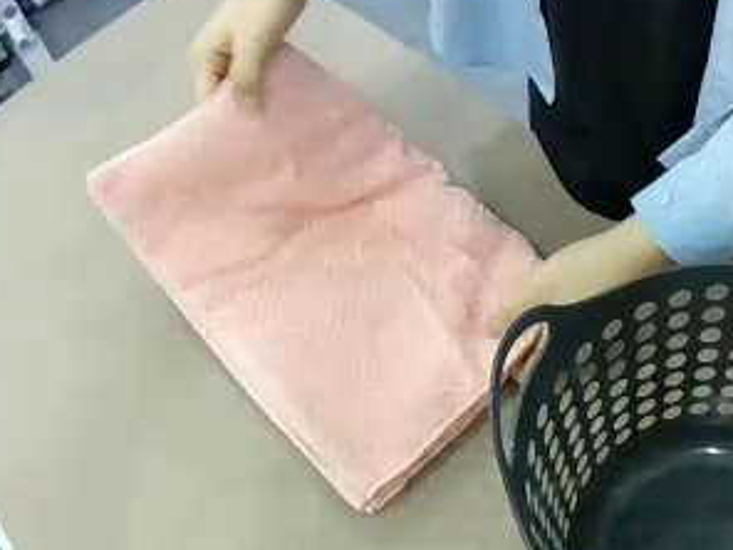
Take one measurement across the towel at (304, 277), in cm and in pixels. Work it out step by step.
True size ≈ 25.2 cm
Opposite edges: (218, 357), (431, 161)
Size in the image = √((431 − 218)² + (357 − 161)²) = 289 px
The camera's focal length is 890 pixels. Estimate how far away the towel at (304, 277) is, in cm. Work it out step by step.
Depth = focal length × true size / size in the image = 890 × 25.2 / 289 = 77.6 cm
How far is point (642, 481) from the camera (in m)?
0.62
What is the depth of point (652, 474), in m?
0.62
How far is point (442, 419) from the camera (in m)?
0.67
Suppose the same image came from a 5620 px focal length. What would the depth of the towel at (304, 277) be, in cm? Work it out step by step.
Depth = focal length × true size / size in the image = 5620 × 25.2 / 289 = 490.0 cm
